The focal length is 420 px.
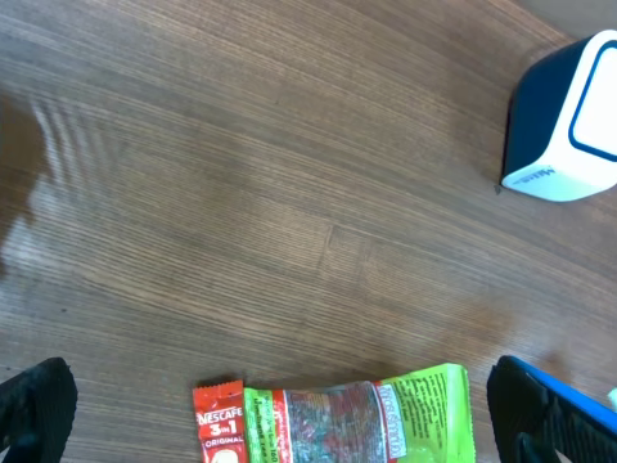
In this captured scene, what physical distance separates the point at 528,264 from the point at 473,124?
140mm

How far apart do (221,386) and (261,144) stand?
178mm

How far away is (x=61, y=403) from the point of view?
0.087m

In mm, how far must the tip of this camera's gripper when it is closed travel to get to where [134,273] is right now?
213

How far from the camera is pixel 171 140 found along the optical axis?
0.295 meters

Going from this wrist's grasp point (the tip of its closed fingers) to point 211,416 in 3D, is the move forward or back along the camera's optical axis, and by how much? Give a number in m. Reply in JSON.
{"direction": "forward", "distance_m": 0.183}

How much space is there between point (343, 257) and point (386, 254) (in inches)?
1.51

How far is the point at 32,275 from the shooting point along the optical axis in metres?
0.255

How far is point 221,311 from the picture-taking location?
295 millimetres

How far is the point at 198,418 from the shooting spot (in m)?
0.276

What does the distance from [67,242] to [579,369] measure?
1.498 ft

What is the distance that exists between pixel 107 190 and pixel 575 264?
0.427 meters

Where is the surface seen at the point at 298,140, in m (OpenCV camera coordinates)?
(-0.008, -0.071, 0.331)

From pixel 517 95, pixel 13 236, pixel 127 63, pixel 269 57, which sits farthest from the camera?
pixel 517 95

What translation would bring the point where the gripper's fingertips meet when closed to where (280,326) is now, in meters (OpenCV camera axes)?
(-0.014, 0.036, 0.214)

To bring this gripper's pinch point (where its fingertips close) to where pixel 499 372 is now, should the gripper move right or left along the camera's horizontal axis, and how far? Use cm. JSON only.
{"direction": "right", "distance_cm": 4.9}

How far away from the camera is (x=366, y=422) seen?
0.288 m

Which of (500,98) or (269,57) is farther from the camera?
(500,98)

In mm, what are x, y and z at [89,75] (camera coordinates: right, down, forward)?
(-152, -108, 280)

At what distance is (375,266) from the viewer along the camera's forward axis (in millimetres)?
342

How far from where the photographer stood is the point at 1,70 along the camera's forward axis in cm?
26.1

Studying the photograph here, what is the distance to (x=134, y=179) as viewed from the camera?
0.283 metres

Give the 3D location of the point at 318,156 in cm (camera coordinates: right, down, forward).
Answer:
(0.7, -6.0, 33.5)

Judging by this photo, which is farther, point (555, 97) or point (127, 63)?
point (555, 97)

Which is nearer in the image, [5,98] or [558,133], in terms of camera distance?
[5,98]

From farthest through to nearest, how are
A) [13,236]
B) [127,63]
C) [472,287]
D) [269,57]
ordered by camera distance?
1. [472,287]
2. [269,57]
3. [127,63]
4. [13,236]

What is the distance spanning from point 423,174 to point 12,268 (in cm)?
31.8
